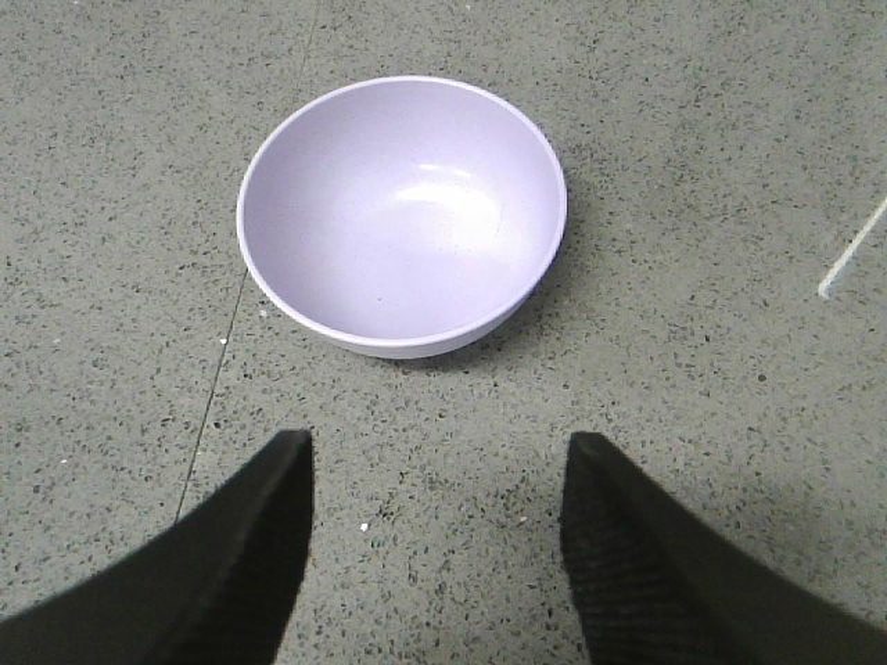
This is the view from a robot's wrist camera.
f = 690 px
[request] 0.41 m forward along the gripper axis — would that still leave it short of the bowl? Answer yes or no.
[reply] no
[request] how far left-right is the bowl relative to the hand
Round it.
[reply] 0.02 m left
